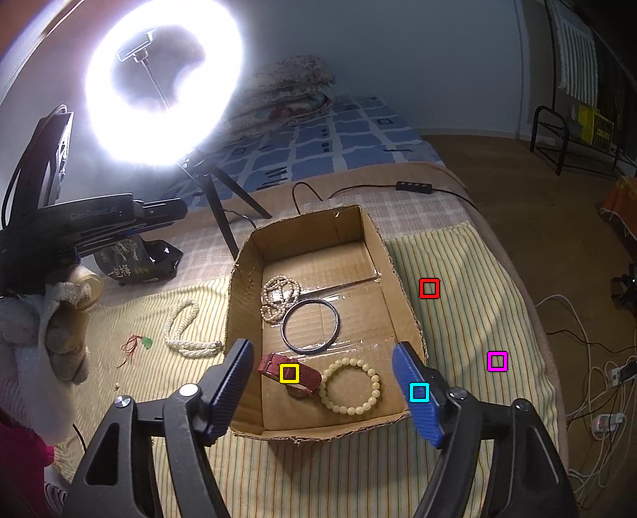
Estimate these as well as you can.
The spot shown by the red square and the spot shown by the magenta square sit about 12.3 centimetres from each other.
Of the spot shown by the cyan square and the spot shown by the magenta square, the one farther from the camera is the spot shown by the magenta square.
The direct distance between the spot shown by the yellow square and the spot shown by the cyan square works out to 13.7 centimetres.
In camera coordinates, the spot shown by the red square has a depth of 27.8 centimetres.
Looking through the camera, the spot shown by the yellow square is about 19.5 centimetres away.
